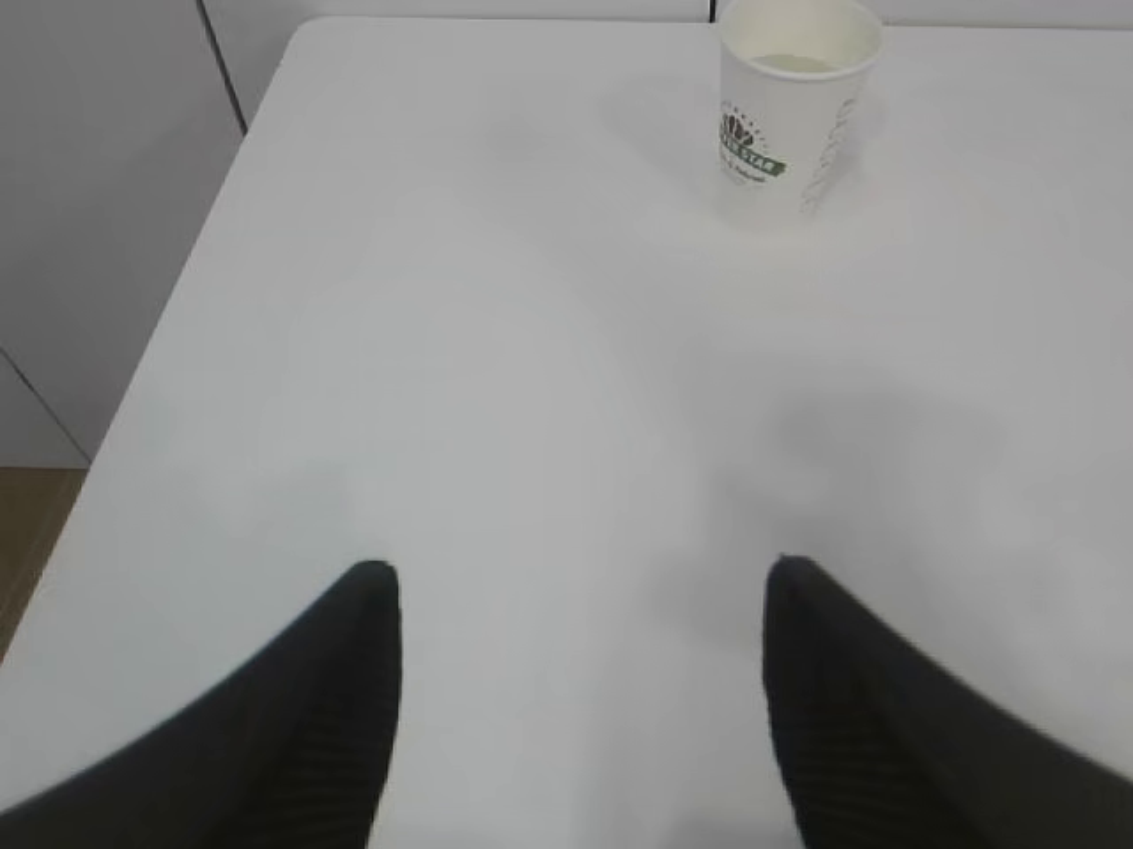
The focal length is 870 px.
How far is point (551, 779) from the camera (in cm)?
33.0
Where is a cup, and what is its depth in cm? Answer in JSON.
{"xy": [797, 107], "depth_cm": 44.7}
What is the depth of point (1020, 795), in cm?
7.0
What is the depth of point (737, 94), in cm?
45.9
